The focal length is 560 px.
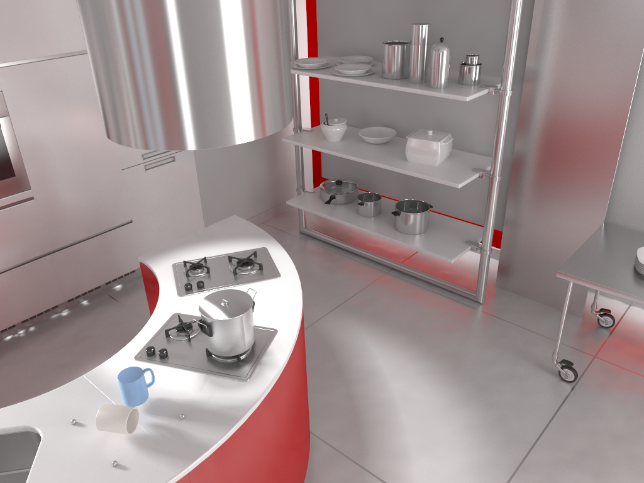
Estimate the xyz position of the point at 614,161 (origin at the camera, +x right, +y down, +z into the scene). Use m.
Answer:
(1.63, -0.45, 3.12)

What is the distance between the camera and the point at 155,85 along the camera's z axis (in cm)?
159

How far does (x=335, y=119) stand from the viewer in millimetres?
3979

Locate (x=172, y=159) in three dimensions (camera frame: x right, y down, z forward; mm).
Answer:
(-1102, -605, 4113)

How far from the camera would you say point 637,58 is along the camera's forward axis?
9.38 feet

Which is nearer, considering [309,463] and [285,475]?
[285,475]

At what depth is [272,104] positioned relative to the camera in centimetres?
175

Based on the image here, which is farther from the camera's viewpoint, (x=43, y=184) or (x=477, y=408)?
(x=43, y=184)

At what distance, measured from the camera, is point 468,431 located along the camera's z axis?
2811mm

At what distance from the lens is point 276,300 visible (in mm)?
2325

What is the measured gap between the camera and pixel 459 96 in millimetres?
3045

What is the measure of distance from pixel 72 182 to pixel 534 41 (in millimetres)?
2936

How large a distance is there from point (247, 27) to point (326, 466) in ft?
6.54

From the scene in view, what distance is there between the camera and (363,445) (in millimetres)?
2749

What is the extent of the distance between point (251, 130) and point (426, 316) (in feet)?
7.59

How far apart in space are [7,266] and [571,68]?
138 inches

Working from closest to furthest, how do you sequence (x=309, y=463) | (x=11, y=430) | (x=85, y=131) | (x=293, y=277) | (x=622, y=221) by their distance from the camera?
(x=11, y=430), (x=293, y=277), (x=309, y=463), (x=622, y=221), (x=85, y=131)

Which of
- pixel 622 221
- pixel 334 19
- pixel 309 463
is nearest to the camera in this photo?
pixel 309 463

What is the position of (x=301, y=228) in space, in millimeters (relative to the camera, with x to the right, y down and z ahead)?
(-174, -110, 4746)

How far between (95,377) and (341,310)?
204 centimetres

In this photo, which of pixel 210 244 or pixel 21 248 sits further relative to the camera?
pixel 21 248

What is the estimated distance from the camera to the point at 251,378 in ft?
6.27

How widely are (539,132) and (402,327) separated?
1457mm
